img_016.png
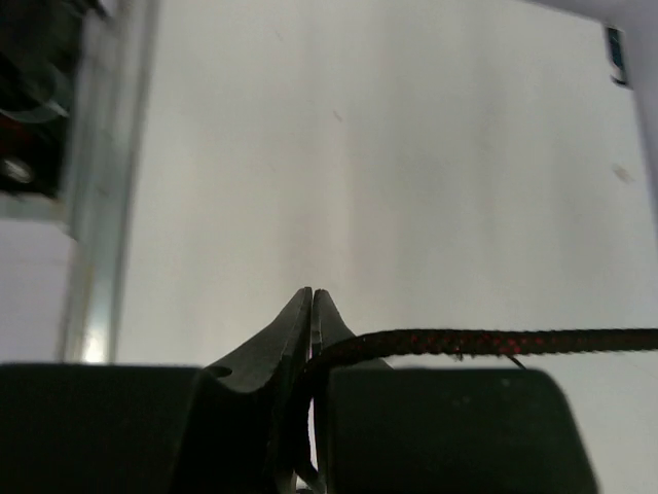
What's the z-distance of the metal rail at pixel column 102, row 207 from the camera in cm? 35.8 centimeters
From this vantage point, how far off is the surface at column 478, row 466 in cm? 3.1 centimeters
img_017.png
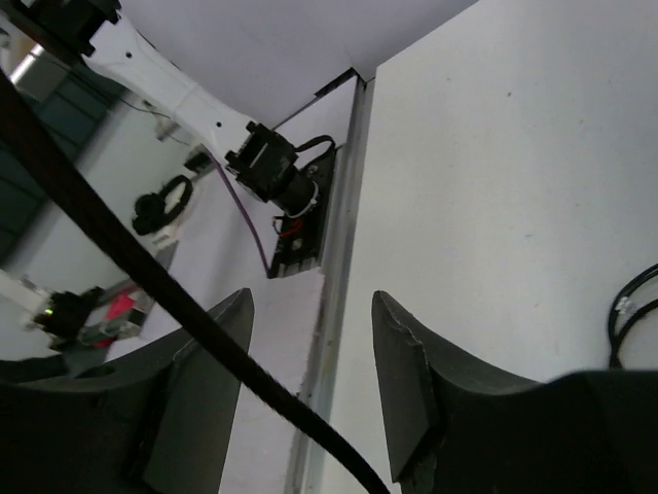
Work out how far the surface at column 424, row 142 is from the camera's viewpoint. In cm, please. 51.6 centimeters
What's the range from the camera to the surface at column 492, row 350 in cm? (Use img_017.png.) 31.8 centimeters
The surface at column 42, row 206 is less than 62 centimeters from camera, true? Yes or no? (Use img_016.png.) Yes
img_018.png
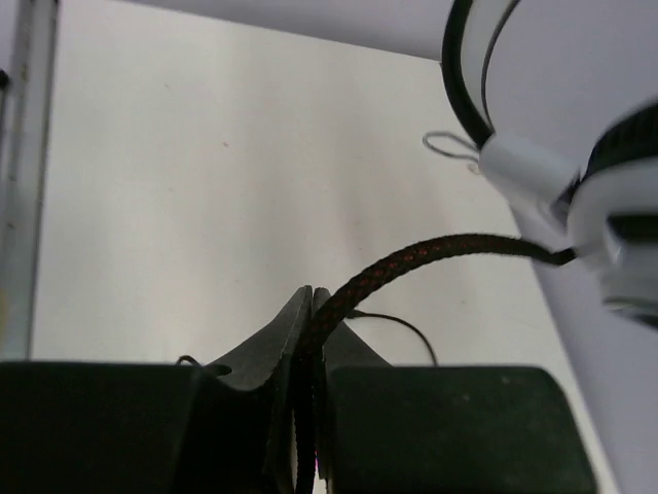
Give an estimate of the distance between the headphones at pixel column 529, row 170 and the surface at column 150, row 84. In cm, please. 53.6 centimeters
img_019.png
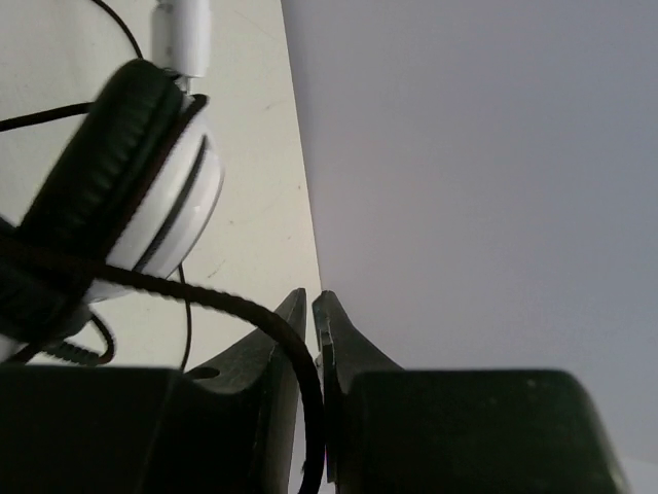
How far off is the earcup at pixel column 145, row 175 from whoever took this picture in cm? 13.7 centimeters
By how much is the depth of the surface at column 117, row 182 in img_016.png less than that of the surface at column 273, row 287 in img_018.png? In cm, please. 13.0 centimeters
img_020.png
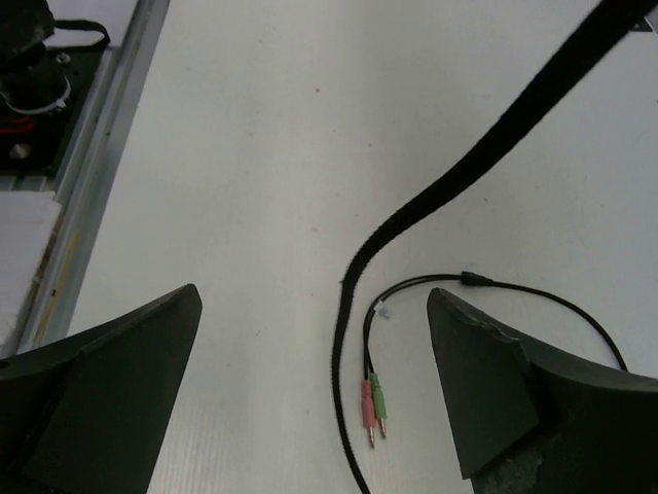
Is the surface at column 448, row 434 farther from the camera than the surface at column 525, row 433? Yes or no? Yes
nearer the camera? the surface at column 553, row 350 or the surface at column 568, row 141 The surface at column 553, row 350
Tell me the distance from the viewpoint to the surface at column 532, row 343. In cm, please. 9.6 centimeters
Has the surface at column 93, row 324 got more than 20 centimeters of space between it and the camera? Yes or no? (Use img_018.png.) Yes
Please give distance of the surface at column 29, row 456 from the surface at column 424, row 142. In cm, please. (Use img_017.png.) 52.5 centimeters
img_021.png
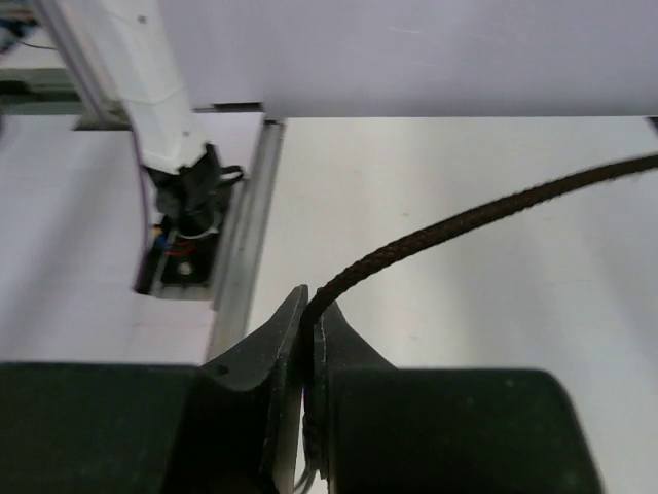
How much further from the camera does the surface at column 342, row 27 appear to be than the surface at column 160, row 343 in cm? 20.2 centimeters
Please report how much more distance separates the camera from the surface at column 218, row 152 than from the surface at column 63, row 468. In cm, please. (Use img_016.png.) 37.1 centimeters
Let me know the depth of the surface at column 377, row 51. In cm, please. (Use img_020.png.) 52.7 centimeters
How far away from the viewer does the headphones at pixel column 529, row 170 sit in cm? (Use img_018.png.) 13.5 centimeters
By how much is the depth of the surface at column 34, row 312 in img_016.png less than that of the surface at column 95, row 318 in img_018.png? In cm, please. 7.5 centimeters
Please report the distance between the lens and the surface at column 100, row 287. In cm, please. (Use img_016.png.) 34.9 centimeters
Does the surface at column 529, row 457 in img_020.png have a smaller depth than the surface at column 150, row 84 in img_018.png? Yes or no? Yes
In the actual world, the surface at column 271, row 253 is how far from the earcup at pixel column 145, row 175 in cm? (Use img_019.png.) 45.6 centimeters
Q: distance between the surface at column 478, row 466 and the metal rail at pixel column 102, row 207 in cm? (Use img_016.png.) 39.6 centimeters
